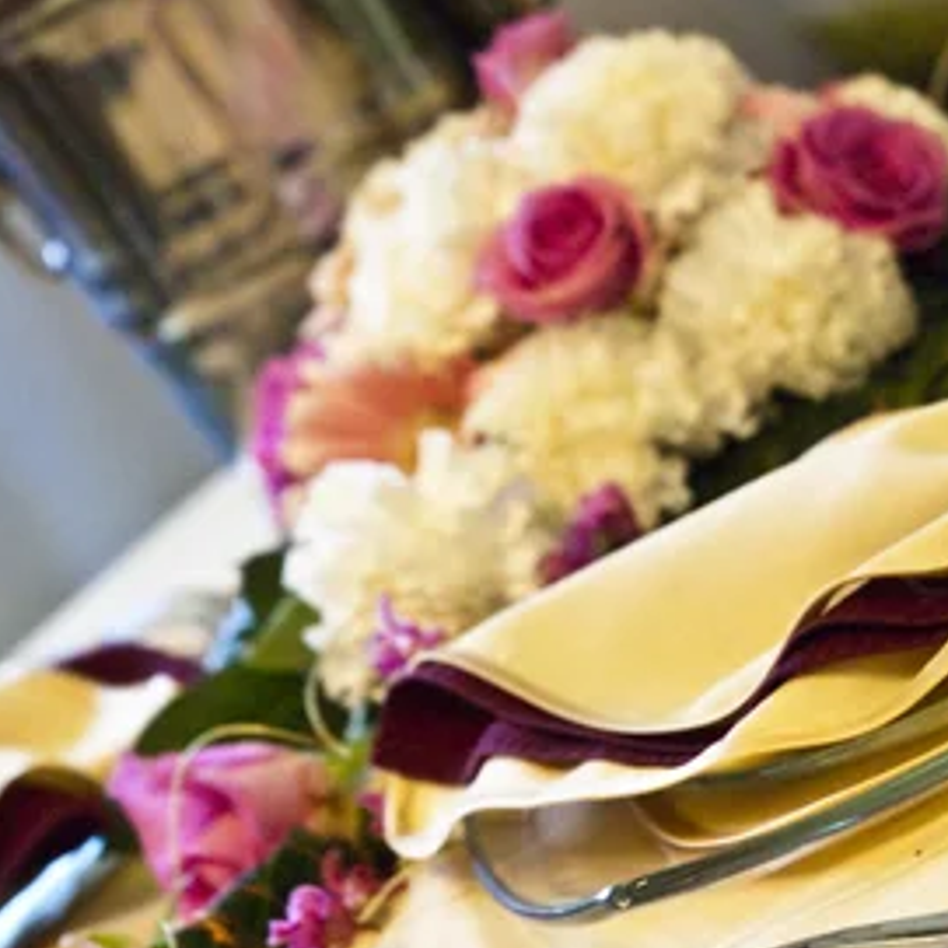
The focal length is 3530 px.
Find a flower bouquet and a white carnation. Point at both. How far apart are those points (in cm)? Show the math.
Flower bouquet: at (536, 456), depth ~ 96.9 cm
White carnation: at (411, 550), depth ~ 93.8 cm
Offset across the image ~ 4.2 cm
Depth offset = 96.9 - 93.8 = 3.1 cm
Straight-line distance = sqrt(offset across the image**2 + depth offset**2) = sqrt(4.2**2 + 3.1**2) = 5.2 cm
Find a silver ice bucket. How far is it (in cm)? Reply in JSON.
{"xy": [236, 71], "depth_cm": 132.9}
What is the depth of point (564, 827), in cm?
85.0
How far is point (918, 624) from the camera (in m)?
0.78
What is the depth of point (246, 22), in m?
1.32
